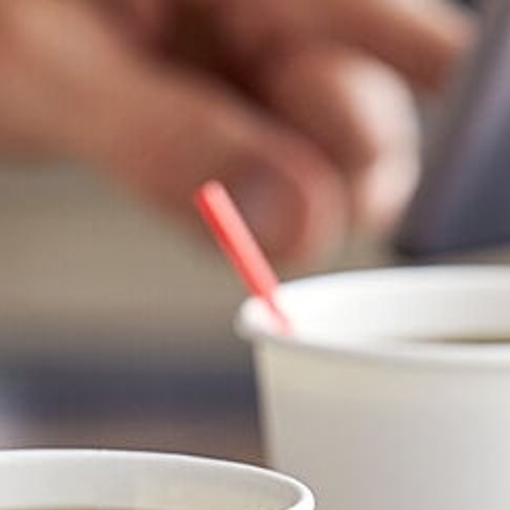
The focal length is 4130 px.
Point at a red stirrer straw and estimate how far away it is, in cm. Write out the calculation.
Pixel: (240, 246)
Edges: (204, 185), (288, 332)
Apparent span = √((288 − 204)² + (332 − 185)²) = 169 px
Actual span ≈ 3.0 cm
Distance = focal length × actual span ÷ apparent span = 4130 × 3.0 ÷ 169 = 73.3 cm
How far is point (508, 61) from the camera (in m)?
0.902
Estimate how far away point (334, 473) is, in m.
0.754
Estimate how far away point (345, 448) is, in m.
0.751
